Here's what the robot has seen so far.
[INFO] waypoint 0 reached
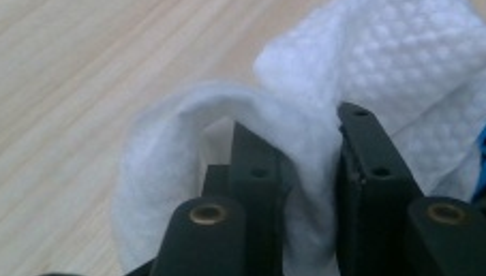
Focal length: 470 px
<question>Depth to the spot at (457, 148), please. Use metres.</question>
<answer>0.10 m.</answer>
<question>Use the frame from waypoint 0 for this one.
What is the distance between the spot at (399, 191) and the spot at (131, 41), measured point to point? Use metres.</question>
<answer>0.10 m.</answer>
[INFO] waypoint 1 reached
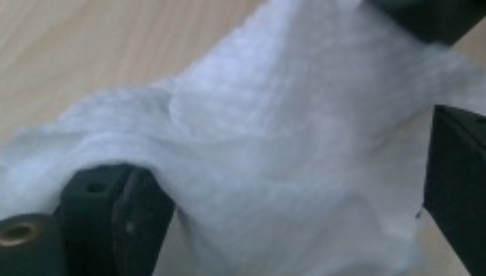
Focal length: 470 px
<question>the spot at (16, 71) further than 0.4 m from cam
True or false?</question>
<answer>False.</answer>
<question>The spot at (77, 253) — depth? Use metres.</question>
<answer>0.07 m.</answer>
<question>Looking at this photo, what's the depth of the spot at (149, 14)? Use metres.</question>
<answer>0.19 m.</answer>
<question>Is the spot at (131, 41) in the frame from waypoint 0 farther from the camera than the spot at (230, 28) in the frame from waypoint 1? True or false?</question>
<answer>False.</answer>
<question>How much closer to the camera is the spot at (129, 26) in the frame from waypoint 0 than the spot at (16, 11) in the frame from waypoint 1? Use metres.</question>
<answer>0.04 m.</answer>
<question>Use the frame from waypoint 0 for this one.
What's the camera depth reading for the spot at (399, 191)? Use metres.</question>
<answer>0.07 m.</answer>
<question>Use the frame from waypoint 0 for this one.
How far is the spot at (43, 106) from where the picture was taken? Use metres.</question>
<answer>0.13 m.</answer>
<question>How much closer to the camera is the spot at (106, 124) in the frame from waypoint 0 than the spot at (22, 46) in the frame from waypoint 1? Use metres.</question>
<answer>0.05 m.</answer>
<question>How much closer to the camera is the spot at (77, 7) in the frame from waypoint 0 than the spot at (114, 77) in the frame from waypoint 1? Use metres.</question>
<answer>0.03 m.</answer>
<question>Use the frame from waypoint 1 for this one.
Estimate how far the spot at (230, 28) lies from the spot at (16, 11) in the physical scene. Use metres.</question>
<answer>0.08 m.</answer>
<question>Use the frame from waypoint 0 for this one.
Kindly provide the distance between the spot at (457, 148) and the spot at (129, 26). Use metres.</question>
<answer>0.10 m.</answer>
